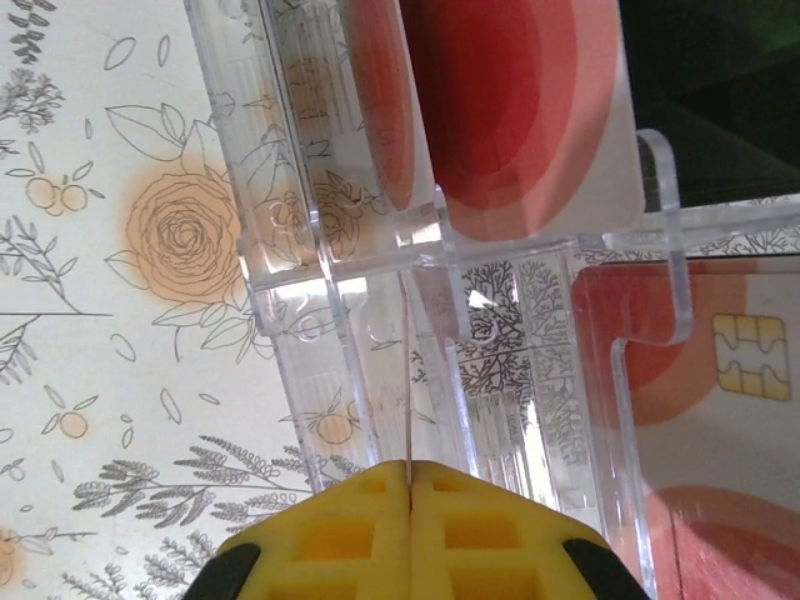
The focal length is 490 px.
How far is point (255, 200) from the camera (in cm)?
15.2
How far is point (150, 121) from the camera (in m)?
0.148
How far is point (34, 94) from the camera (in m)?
0.147
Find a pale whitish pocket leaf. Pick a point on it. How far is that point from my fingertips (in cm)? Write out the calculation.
Where the fingertips would meet: pixel (409, 485), depth ≈ 9.3 cm
Pale whitish pocket leaf: pixel (140, 125), depth ≈ 14.8 cm
Ahead = object depth - fingertip depth = 14.8 - 9.3 = 5.5 cm
Right of the fingertips ≈ -8.2 cm
Down from the fingertips ≈ -8.9 cm
Straight-line distance = sqrt(ahead^2 + right^2 + down^2) = sqrt(5.5^2 + (-8.2)^2 + (-8.9)^2) = 13.3 cm
